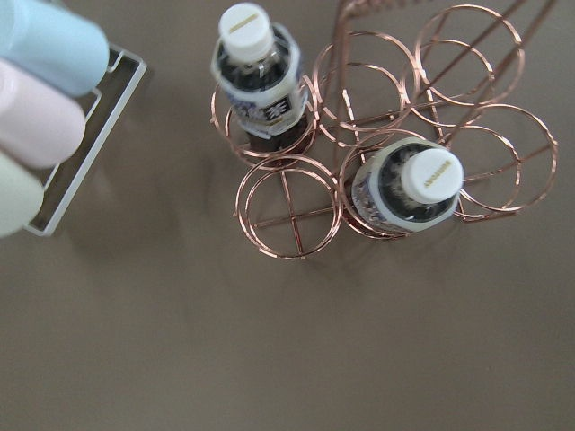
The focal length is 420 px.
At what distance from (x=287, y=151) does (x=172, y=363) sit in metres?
0.259

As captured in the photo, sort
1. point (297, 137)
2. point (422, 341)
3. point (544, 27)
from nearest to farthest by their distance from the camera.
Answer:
point (297, 137)
point (422, 341)
point (544, 27)

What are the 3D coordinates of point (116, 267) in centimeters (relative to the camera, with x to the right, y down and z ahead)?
(-19.3, 5.6, 47.1)

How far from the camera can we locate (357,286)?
1.468 ft

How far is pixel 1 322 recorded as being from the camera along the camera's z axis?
1.553 feet

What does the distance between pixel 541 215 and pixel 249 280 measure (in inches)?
12.54

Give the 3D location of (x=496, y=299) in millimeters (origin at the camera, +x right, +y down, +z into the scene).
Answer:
(217, 85, 434)

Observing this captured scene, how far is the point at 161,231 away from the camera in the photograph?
473 millimetres

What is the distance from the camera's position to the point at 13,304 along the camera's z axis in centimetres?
47.3

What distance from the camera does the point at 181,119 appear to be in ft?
1.597

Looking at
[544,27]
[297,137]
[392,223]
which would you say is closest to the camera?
[392,223]

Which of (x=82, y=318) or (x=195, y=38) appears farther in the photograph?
(x=195, y=38)

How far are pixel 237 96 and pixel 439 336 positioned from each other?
31.6 cm

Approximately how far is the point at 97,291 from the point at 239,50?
1.095 feet

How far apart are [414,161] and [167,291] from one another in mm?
318

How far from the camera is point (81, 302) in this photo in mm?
468

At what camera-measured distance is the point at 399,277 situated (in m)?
0.445

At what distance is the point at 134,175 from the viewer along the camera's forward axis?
48.3 centimetres

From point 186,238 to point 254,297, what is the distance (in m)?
0.102

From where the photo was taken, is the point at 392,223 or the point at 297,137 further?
the point at 297,137

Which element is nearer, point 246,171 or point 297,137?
point 297,137

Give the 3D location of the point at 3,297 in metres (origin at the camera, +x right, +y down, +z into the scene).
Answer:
(-0.325, 0.091, 0.474)

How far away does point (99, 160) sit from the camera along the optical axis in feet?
1.602
